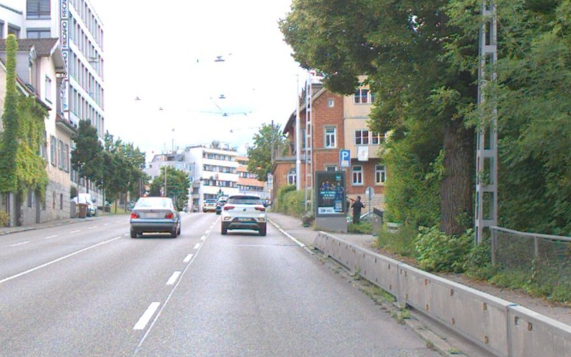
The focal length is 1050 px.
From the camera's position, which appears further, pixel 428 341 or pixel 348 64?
pixel 348 64

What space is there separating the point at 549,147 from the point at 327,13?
15.3 feet

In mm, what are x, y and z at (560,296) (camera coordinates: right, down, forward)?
(3730, 1532, 14313)

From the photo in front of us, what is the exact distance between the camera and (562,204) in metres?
19.3

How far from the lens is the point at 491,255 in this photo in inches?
738

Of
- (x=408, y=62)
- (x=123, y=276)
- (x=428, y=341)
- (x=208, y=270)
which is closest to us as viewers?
(x=428, y=341)

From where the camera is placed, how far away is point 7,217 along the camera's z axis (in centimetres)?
5268

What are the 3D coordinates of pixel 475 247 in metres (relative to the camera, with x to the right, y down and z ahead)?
(3.46, 1.20, 19.13)

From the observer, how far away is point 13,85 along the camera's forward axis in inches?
2107

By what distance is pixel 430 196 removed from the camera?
27924mm

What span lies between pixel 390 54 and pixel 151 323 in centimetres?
1306

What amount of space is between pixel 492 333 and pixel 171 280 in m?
9.58

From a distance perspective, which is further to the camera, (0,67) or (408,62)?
(0,67)

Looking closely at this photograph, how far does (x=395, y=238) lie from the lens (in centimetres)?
2983

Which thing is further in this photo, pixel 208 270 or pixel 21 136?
pixel 21 136

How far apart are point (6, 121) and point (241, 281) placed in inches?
1468

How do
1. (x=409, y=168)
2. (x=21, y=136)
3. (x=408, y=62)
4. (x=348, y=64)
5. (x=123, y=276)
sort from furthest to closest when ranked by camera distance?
(x=21, y=136)
(x=409, y=168)
(x=408, y=62)
(x=348, y=64)
(x=123, y=276)

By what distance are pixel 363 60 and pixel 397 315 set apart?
34.6 feet

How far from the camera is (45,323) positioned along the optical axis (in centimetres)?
1228

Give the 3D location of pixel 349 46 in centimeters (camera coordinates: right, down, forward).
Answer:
(141, -275, 2300)

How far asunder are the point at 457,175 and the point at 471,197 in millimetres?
513

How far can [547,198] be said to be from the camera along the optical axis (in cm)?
2084

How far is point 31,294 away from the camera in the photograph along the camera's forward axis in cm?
1580
